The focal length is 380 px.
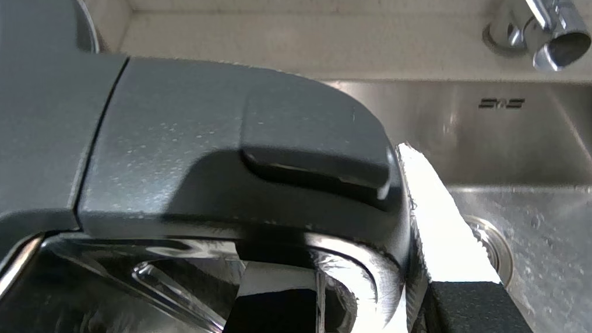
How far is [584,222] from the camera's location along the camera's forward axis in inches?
20.66

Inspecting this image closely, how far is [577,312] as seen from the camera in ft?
1.519

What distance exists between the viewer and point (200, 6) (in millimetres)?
446

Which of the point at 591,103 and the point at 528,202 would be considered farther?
the point at 528,202

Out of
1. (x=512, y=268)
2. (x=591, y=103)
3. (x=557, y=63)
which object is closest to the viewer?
(x=557, y=63)

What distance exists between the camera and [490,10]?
415 millimetres

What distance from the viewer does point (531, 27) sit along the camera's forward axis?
1.097ft

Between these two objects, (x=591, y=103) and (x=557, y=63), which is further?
(x=591, y=103)

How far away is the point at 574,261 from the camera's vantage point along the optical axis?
0.498 m

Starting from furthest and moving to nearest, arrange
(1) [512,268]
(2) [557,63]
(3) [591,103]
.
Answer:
(1) [512,268] → (3) [591,103] → (2) [557,63]

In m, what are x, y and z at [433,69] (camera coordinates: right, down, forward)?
(0.147, -0.103, 0.400)

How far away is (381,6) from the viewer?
16.89 inches

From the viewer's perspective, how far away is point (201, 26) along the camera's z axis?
441mm

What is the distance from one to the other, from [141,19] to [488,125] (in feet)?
1.405

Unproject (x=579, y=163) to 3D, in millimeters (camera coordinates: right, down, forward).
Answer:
(394, -5, 499)

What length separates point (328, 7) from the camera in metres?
0.433

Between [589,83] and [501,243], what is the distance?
0.239 m

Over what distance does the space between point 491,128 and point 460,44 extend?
0.374 ft

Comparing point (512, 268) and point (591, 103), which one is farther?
point (512, 268)

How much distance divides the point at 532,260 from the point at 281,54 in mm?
436

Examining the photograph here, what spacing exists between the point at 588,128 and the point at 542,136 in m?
0.051

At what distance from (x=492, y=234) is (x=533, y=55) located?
0.937 feet

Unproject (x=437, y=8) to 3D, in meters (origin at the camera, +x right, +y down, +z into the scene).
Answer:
(0.160, -0.178, 0.425)
